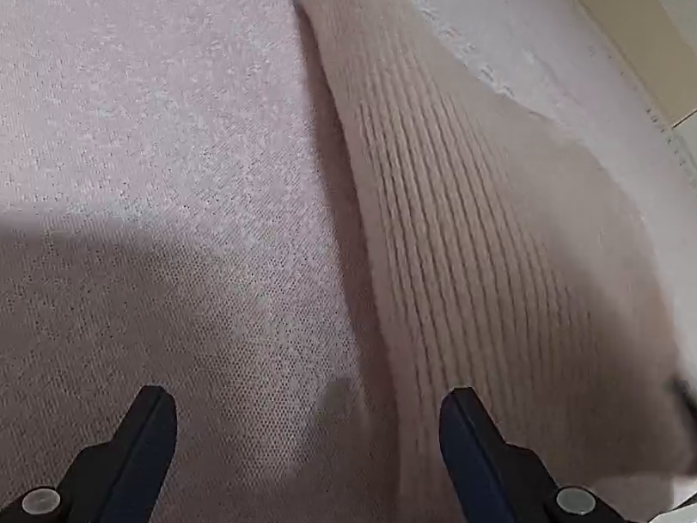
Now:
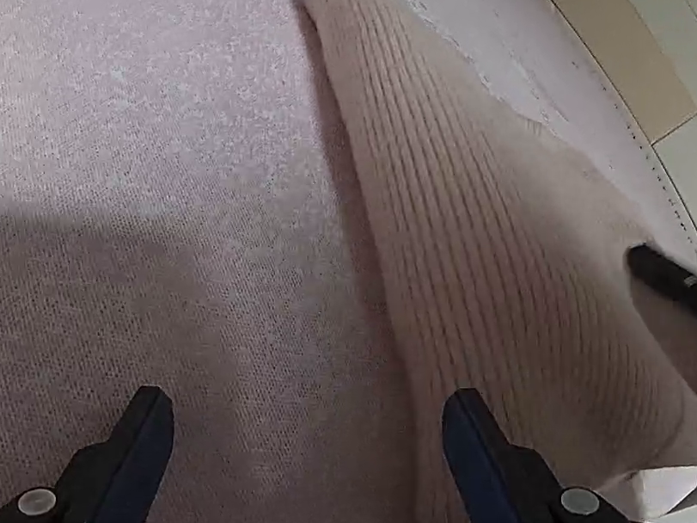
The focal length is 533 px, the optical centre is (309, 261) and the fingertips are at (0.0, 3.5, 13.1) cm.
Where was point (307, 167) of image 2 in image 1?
[285, 165]
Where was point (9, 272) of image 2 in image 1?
out of view
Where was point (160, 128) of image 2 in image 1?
[135, 135]
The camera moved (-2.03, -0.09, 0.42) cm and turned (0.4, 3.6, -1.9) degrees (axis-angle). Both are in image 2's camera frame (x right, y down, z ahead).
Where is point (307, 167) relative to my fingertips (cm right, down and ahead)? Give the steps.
Match in image 1: (285, 165)
Lens distortion: small
With the camera's turn undone = (285, 165) rotated by (-0.4, -3.6, 1.9) degrees = (255, 167)
Disparity in x = 255 - 307 = -52 px
Pixels from centre = 255 - 309 = -54 px
Depth = (focal length * move right - pixels from centre * move ahead) / disparity = (533 * (-2.03) - (-54) * 0.42) / (-52) = (-1081.99 - (-22.68)) / (-52) = -1059.31 / (-52) = 20.4 cm
Right of the camera = (x - centre x) * depth / focal length = (307 - 309) * 20.4 / 533 = -0.1 cm
Down from the camera = (y - centre y) * depth / focal length = (167 - 261) * 20.4 / 533 = -3.6 cm
Offset = (right, down, depth) - fingertips = (-0.1, -3.6, 20.4) - (0.0, 3.5, 13.1) = (-0.1, -7.1, 7.3) cm
Is that point where the fingertips would close? no
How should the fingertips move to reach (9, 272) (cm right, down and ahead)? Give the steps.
Match in image 1: out of view, so can't triangulate
Depth by eye: about 11.5 cm
Right of the camera: about -7.3 cm
Down from the camera: about 0.3 cm
Offset = (right, down, depth) - fingertips = (-7.3, 0.3, 11.5) - (0.0, 3.5, 13.1) = (-7.3, -3.2, -1.6) cm
Is that point where the fingertips would close? no
